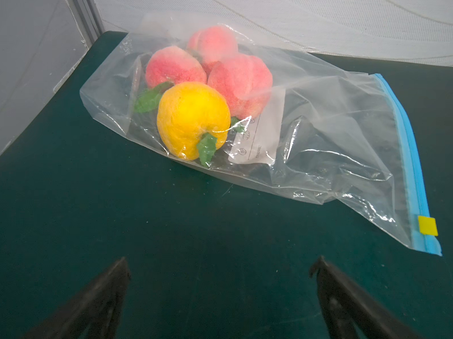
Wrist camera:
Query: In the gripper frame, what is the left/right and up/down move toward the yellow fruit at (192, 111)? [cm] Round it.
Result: In the tool frame, pointing the fingers straight at the yellow fruit at (192, 111) calls for a shift of 3cm to the left and 5cm up.
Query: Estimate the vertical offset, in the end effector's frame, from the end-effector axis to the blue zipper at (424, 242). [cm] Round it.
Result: In the tool frame, the vertical correction needed to align with the blue zipper at (424, 242) is 3cm down.
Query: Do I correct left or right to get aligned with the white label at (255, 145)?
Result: It's right for the white label at (255, 145).
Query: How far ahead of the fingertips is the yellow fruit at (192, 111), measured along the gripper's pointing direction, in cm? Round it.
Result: Roughly 11cm ahead of the tips.
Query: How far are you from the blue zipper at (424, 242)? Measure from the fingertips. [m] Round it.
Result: 0.16m, roughly.
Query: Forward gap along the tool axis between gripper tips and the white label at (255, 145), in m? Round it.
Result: 0.14m in the pointing direction.
